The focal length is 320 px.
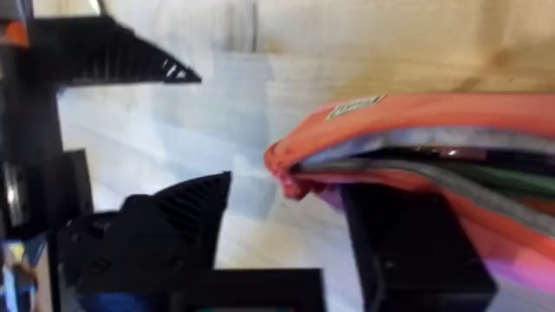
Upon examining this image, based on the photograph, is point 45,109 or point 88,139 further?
point 88,139

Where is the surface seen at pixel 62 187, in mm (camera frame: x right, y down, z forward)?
(-154, 25, 222)

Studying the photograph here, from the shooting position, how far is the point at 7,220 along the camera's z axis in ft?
0.644

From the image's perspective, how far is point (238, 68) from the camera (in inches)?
12.71

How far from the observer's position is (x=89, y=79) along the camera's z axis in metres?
0.205

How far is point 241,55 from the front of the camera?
0.317 meters

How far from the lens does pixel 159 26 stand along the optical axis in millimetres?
391

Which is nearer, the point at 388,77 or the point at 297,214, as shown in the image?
the point at 388,77

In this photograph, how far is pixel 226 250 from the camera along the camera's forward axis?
1.217ft

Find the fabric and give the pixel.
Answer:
[355, 106]

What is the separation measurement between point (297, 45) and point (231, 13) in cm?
8.8

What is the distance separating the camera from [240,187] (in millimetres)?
343

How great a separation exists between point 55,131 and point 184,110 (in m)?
0.176

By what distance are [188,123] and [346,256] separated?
0.235m

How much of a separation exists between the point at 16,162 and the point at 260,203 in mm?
200

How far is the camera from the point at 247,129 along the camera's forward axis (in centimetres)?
32.6

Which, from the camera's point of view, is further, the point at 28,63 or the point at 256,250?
the point at 256,250

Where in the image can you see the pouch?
(434, 121)

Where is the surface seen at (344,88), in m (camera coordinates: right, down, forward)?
(0.051, -0.051, 0.256)
